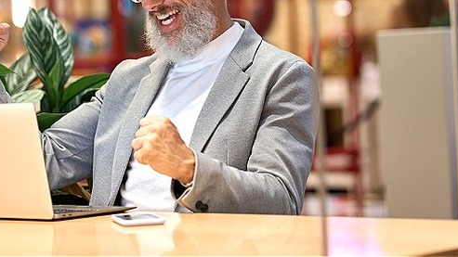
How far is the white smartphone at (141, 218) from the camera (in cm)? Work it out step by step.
Edges: (112, 220), (163, 218)
True span across the line of sight ≈ 10.3 cm
Apparent span = √((163 - 112)² + (220 - 218)²) = 51 px
Focal length ≈ 1100 px
Distance = focal length · true span / apparent span = 1100 · 10.3 / 51 = 222.2 cm
